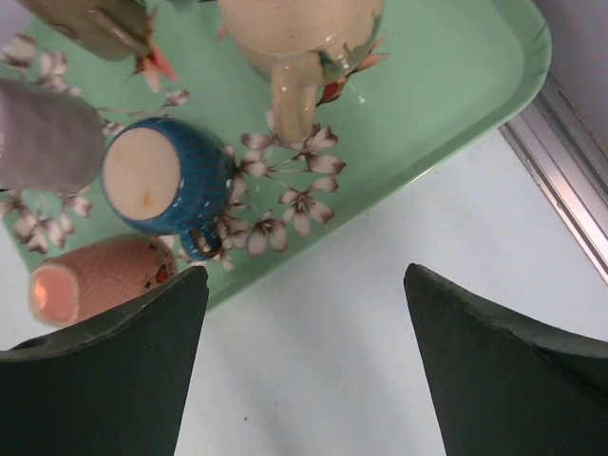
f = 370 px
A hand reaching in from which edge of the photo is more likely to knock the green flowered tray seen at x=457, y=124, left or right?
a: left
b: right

b

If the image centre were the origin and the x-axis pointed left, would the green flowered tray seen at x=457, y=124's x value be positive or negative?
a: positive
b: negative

b

